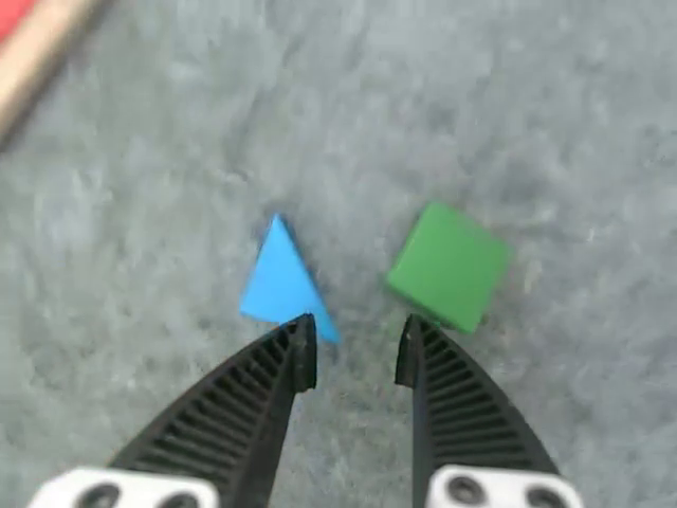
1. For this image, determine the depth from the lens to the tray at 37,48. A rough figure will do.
About 0.15 metres
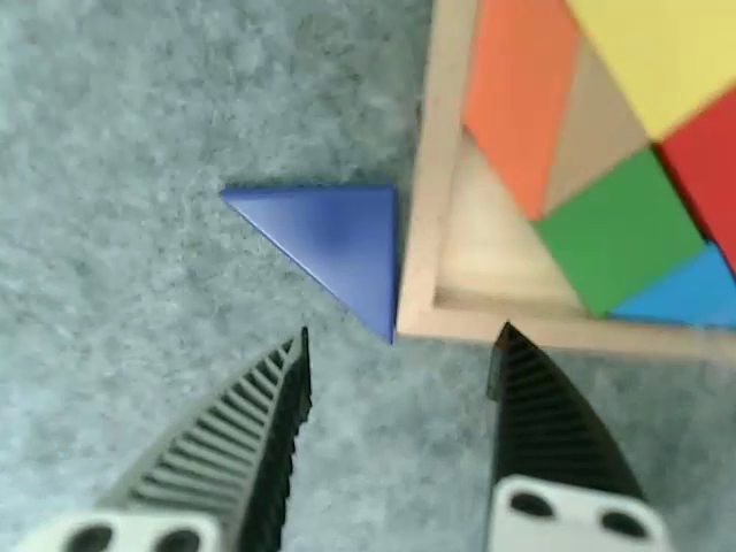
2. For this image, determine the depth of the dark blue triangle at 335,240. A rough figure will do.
About 0.15 metres
